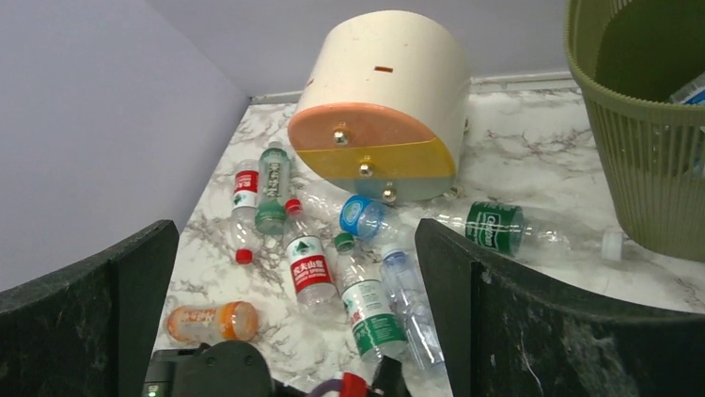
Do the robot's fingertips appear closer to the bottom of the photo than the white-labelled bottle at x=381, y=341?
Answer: no
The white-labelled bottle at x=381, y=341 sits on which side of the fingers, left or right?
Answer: right
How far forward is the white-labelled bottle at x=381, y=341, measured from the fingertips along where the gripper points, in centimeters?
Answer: approximately 8.4 centimetres
